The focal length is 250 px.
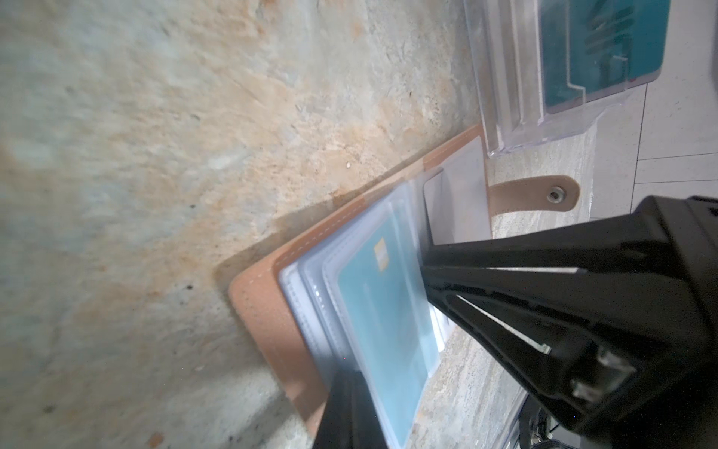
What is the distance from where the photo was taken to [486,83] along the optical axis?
152mm

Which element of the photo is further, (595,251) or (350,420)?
(595,251)

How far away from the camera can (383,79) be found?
0.102m

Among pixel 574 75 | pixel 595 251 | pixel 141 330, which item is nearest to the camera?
pixel 141 330

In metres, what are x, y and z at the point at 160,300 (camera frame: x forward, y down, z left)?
(0.062, 0.015, 0.047)

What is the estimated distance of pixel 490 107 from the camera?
0.158m

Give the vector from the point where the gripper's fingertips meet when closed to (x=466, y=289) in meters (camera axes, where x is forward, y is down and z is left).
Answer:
(0.021, -0.027, -0.055)

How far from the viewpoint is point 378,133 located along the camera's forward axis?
103mm

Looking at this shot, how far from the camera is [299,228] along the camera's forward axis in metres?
0.084

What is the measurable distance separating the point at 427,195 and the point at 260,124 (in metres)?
0.084

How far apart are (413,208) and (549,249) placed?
56 mm

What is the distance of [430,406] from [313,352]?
0.113m

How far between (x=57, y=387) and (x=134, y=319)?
17 mm

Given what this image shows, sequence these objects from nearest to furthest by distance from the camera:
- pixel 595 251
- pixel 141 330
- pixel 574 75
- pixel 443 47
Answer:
1. pixel 141 330
2. pixel 595 251
3. pixel 443 47
4. pixel 574 75

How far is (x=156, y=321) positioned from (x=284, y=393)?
0.152 ft

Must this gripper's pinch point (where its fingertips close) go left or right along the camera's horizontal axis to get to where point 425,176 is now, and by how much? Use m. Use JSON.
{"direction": "right", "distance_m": 0.038}

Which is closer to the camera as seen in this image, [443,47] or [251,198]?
[251,198]

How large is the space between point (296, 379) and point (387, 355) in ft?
0.134

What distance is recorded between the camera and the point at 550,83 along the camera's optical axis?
15.5 centimetres

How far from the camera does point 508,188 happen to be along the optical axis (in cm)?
17.1

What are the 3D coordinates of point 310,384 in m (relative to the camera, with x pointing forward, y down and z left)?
(0.089, 0.049, 0.013)

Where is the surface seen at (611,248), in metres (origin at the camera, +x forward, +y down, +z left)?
(0.087, 0.004, -0.092)

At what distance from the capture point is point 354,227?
9.4 cm

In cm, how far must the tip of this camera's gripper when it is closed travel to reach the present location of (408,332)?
3.8

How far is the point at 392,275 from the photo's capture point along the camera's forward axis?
10.8cm

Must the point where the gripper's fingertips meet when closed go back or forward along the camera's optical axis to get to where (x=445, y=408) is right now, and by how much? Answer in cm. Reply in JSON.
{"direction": "forward", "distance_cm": 7.6}

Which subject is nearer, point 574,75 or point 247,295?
point 247,295
